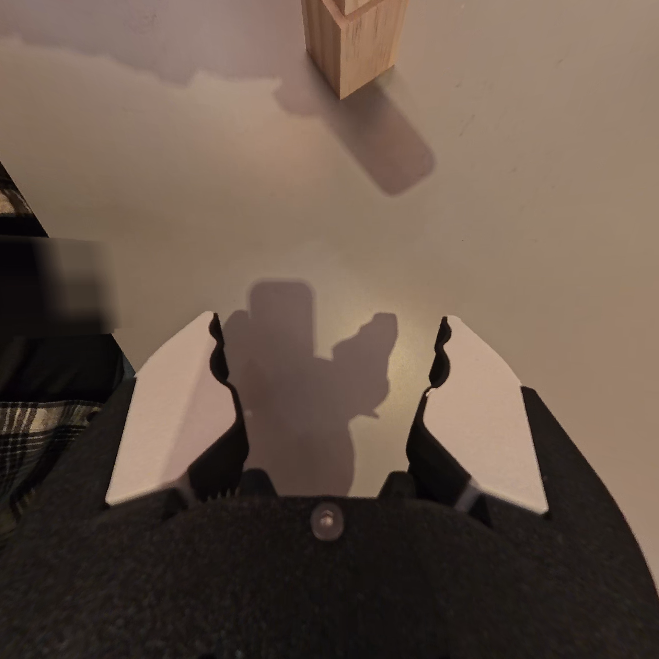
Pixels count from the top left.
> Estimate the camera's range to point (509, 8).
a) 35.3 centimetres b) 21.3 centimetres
b) 21.3 centimetres
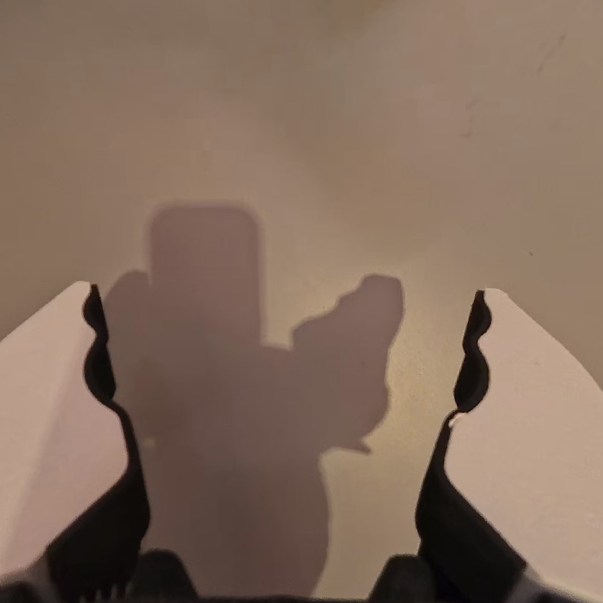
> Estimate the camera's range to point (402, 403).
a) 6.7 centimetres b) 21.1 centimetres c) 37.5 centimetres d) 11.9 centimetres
b) 21.1 centimetres
